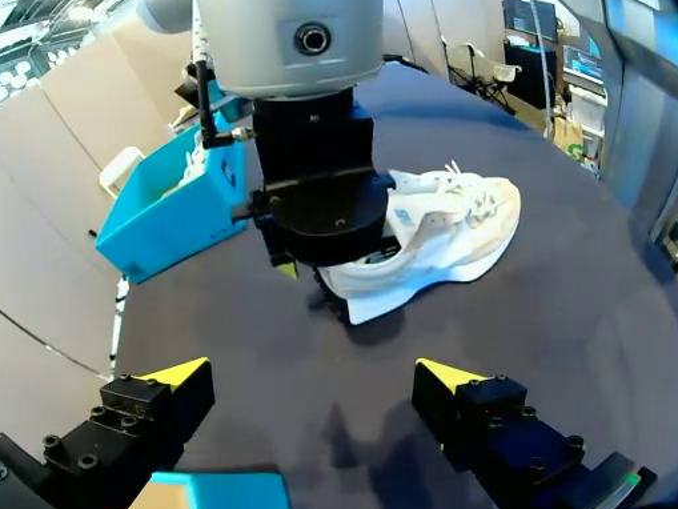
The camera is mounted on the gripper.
So which is further, the surface at column 303, row 88 or the surface at column 304, row 485? Reply in plain English.
Answer: Comparing the surface at column 303, row 88 with the surface at column 304, row 485, the object at greater depth is the surface at column 304, row 485.
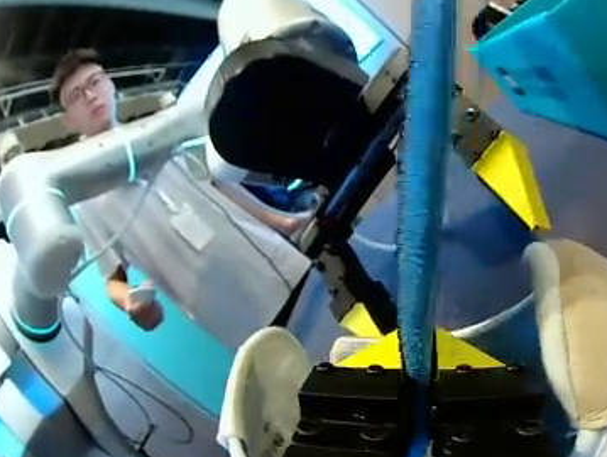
So which is further, the surface at column 550, row 124 or the surface at column 305, row 41? Reply in plain English.
Answer: Comparing the surface at column 550, row 124 with the surface at column 305, row 41, the object at greater depth is the surface at column 550, row 124.
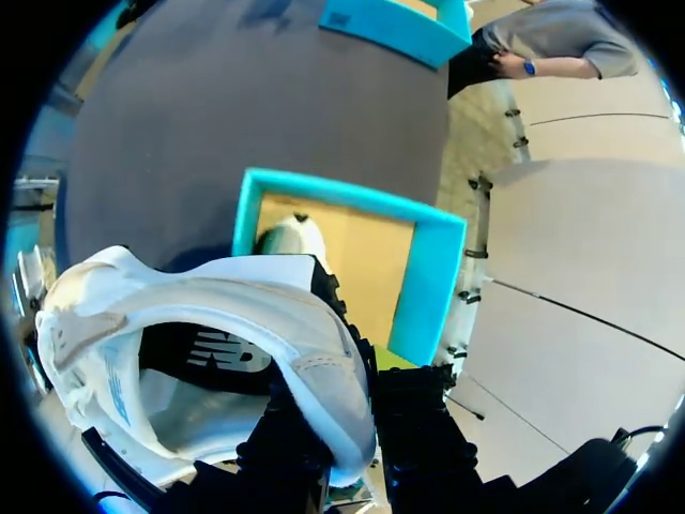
So which is further, the surface at column 227, row 220 or the surface at column 488, row 323? Reply in plain English.
Answer: Comparing the surface at column 227, row 220 with the surface at column 488, row 323, the object at greater depth is the surface at column 488, row 323.
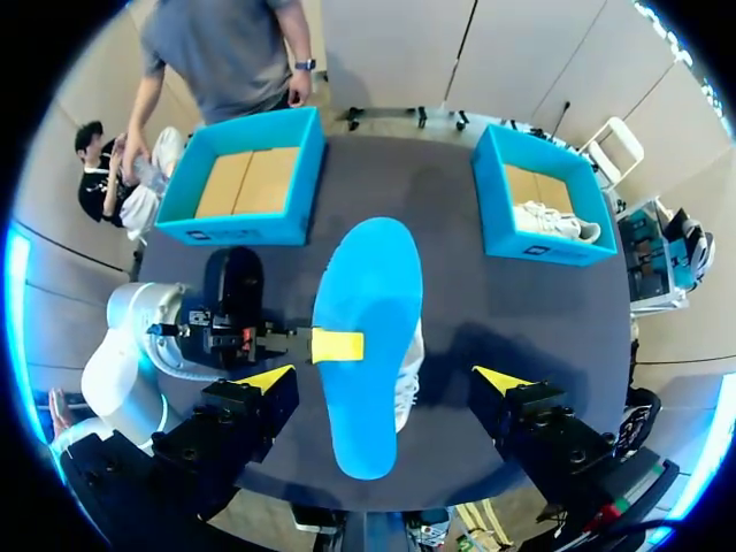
So which is further, the surface at column 528, row 275 or the surface at column 282, row 464? Reply in plain English.
Answer: Comparing the surface at column 528, row 275 with the surface at column 282, row 464, the object at greater depth is the surface at column 528, row 275.
